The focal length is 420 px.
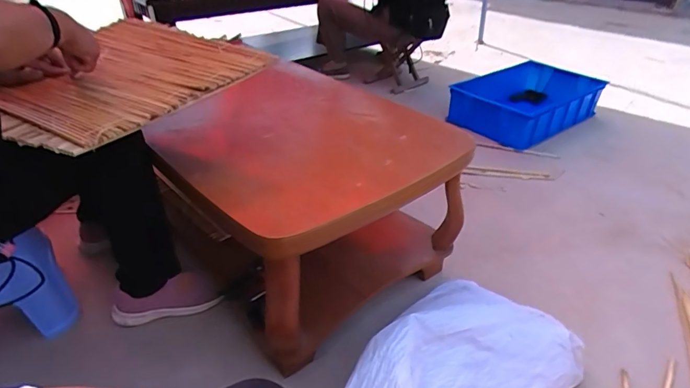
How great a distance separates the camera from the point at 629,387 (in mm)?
815

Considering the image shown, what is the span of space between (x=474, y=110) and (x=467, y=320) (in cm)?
107.5

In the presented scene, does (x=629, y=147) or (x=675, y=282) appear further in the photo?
(x=629, y=147)

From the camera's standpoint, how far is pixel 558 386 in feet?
2.449

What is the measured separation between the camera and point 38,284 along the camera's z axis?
784 mm

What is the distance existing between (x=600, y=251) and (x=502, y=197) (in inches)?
12.34

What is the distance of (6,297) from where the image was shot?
0.760 m

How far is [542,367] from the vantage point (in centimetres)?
74.5

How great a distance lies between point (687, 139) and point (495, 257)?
2.928ft

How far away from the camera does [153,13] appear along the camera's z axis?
1921 mm

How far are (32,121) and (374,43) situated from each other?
1.749 metres

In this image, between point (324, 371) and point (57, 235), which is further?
point (57, 235)

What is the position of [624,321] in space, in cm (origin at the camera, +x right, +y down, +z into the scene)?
(64.0, 29.2, 95.3)

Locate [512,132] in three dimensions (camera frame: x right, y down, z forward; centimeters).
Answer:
(66.0, -24.3, 164.8)

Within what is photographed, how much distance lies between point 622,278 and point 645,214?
449 millimetres

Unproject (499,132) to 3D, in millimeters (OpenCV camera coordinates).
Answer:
(621, -247, 1677)

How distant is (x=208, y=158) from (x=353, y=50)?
1354mm

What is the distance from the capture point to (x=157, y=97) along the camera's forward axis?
28.67 inches

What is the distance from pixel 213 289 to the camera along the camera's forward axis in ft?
3.125

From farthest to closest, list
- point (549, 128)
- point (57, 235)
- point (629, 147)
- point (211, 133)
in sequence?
point (549, 128) → point (629, 147) → point (57, 235) → point (211, 133)

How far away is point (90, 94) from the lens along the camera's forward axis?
0.766 metres

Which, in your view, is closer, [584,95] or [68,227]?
[68,227]

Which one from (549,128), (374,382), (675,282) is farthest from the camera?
(549,128)
